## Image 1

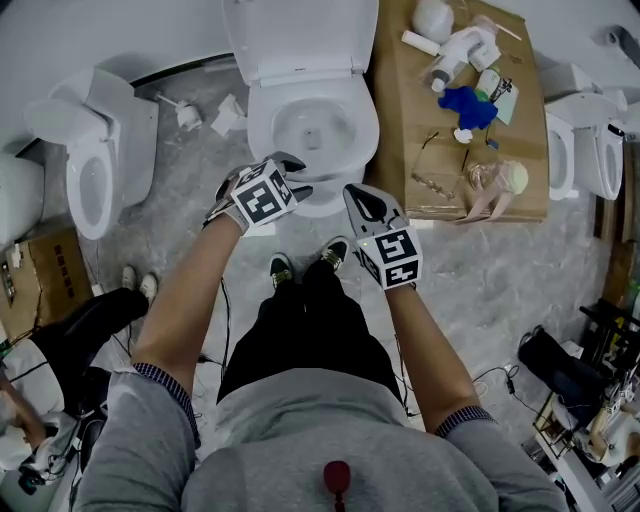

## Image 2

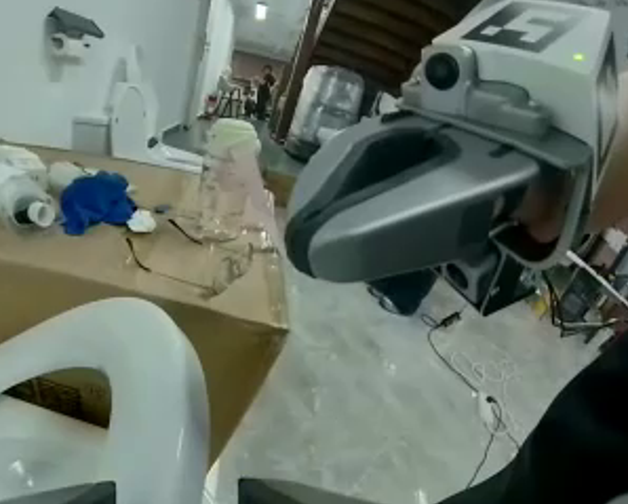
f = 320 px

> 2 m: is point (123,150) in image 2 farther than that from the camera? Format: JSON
{"result": false}
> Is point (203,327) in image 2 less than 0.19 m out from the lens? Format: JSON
{"result": false}
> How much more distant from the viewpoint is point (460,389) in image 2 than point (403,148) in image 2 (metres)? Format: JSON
{"result_m": 1.507}
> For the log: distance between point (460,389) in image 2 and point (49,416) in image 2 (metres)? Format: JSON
{"result_m": 1.877}
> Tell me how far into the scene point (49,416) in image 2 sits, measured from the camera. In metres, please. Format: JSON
{"result_m": 0.290}
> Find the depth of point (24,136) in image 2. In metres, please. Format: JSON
{"result_m": 0.741}
